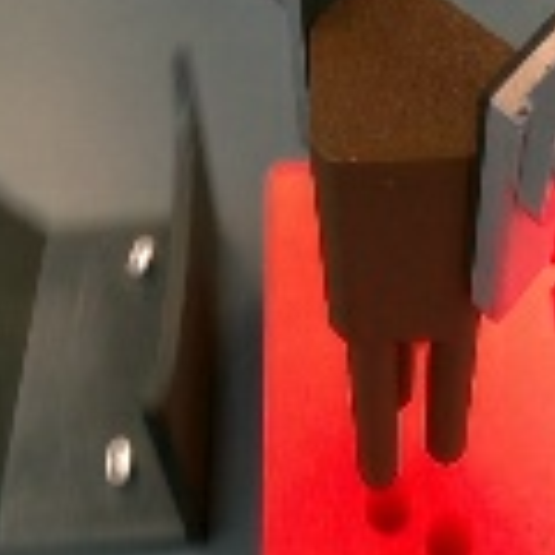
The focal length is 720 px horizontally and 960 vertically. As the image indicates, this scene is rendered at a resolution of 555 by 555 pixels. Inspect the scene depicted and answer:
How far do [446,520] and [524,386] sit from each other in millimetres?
45

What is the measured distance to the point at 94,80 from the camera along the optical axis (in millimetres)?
401

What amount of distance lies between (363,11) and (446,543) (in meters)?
0.132

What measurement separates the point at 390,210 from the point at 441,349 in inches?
1.67

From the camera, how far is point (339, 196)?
127 mm

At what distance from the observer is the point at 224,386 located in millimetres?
303

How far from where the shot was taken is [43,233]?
1.120ft

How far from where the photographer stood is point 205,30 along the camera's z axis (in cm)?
41.5

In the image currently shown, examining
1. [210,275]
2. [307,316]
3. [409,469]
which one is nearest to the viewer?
[409,469]

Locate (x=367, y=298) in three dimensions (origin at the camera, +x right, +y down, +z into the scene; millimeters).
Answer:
(18, 3, 144)

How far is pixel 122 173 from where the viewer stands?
14.42 inches

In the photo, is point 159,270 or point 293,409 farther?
point 159,270

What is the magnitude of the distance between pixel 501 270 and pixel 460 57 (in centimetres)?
3.0

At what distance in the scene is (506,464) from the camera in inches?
8.57

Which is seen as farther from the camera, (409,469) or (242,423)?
(242,423)

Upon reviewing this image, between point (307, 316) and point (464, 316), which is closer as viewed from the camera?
point (464, 316)

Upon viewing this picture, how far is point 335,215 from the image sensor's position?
0.130 meters

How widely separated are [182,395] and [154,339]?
69 mm

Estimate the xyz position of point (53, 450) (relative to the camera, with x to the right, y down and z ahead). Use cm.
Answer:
(-8.5, 5.0, 28.8)

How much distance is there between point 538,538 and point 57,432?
0.184 m

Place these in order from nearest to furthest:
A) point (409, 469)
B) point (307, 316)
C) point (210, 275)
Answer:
1. point (409, 469)
2. point (307, 316)
3. point (210, 275)

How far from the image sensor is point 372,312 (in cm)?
14.6

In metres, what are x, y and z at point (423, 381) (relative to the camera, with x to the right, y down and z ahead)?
(0.048, 0.026, 0.234)
